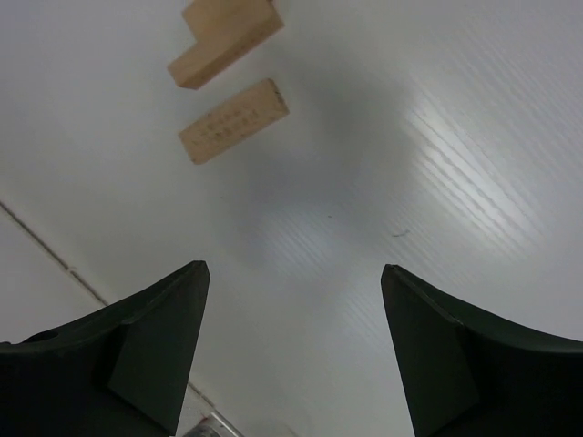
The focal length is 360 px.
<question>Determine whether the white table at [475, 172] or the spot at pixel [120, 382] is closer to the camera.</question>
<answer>The spot at pixel [120, 382] is nearer the lens.</answer>
